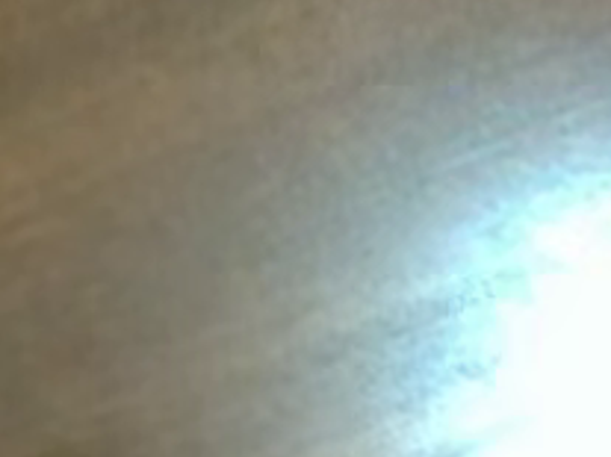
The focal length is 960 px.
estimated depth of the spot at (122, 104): 334 mm
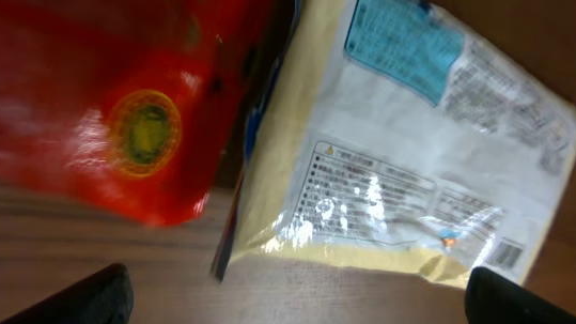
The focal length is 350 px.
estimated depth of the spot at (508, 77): 171 mm
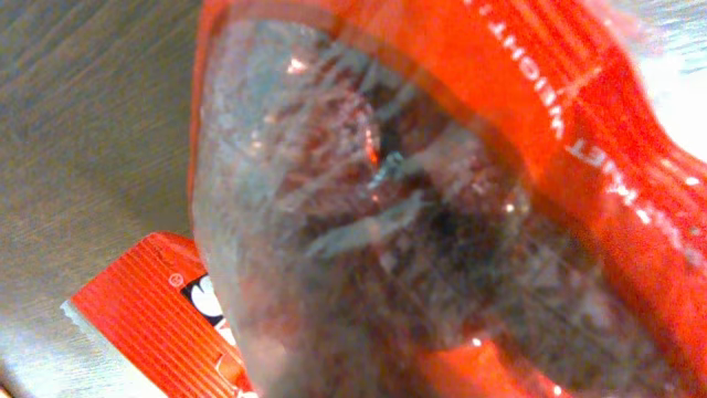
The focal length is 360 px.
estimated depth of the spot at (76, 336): 182 mm
